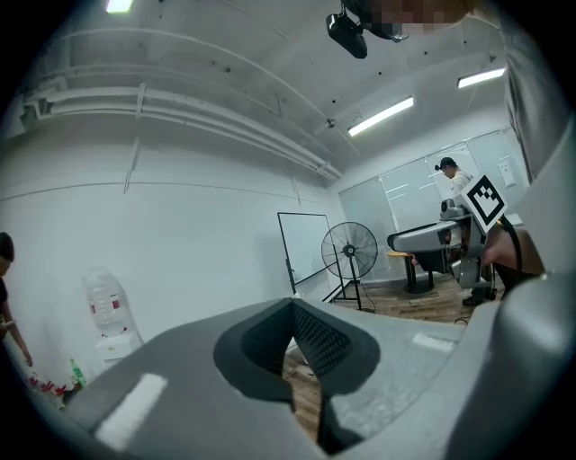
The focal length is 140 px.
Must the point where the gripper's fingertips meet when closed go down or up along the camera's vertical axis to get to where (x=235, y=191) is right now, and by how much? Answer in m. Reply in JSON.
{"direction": "up", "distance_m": 0.541}

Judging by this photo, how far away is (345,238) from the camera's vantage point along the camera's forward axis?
1730 millimetres

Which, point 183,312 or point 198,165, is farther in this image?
point 198,165

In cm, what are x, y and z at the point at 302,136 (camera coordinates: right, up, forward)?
(29.9, 208.7, 262.5)

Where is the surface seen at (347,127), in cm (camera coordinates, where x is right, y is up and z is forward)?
(127.5, 226.2, 239.5)

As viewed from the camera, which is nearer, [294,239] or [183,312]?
[183,312]

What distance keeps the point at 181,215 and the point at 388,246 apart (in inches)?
133.91

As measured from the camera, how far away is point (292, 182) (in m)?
2.48

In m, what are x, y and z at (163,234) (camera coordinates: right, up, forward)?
(-1.132, -0.032, 0.961)

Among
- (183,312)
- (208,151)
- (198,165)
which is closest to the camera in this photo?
(183,312)

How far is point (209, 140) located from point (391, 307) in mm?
3482

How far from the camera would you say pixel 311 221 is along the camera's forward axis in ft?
6.64

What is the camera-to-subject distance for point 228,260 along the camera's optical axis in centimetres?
133.6

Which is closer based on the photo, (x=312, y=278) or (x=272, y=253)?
(x=272, y=253)

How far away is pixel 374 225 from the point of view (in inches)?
103.18

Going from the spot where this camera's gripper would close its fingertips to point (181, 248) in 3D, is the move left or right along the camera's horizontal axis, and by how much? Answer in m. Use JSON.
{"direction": "left", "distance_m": 1.002}

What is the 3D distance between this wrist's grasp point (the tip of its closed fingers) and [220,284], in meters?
1.39

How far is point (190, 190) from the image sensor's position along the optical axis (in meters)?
1.22

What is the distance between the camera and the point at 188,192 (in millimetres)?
1203

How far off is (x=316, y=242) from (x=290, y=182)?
4.004 feet

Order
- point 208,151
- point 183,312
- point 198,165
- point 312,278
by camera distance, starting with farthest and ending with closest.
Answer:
point 312,278 → point 208,151 → point 198,165 → point 183,312

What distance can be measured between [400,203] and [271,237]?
101.30 inches

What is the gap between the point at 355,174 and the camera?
2.85 m

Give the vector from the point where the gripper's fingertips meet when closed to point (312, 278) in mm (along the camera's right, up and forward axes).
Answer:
(375, -725, 2014)

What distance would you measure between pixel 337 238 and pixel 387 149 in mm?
2454

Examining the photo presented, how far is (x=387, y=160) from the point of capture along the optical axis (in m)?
2.33

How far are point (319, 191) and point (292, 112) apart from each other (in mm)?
1806
